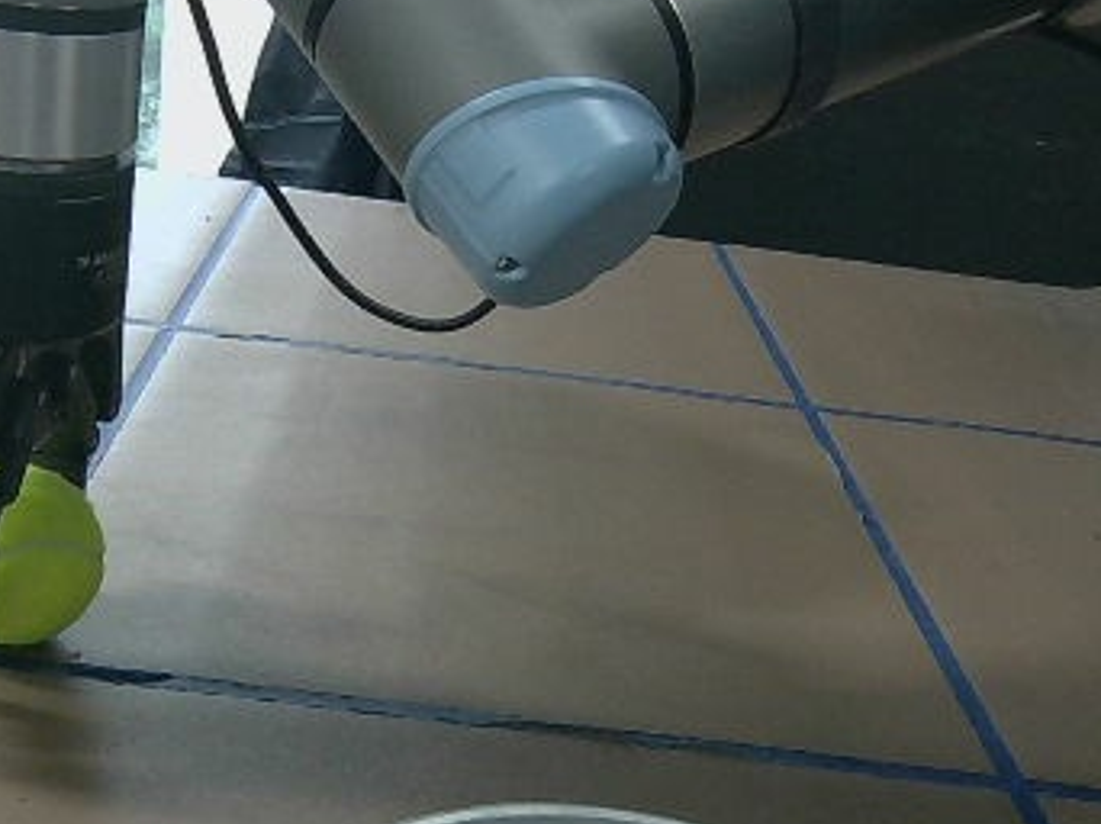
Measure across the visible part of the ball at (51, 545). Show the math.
Physical size ≈ 6.3 cm
Edges: (18, 646), (72, 484)
Size in the image = √((72 - 18)² + (646 - 484)²) = 171 px
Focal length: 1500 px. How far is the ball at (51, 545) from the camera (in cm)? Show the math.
Depth = focal length × physical size / size in the image = 1500 × 6.3 / 171 = 55.3 cm
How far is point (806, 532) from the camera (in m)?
0.764
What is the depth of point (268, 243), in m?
1.116
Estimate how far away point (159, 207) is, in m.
1.172
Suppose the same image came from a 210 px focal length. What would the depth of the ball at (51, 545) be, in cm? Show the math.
Depth = focal length × physical size / size in the image = 210 × 6.3 / 171 = 7.7 cm
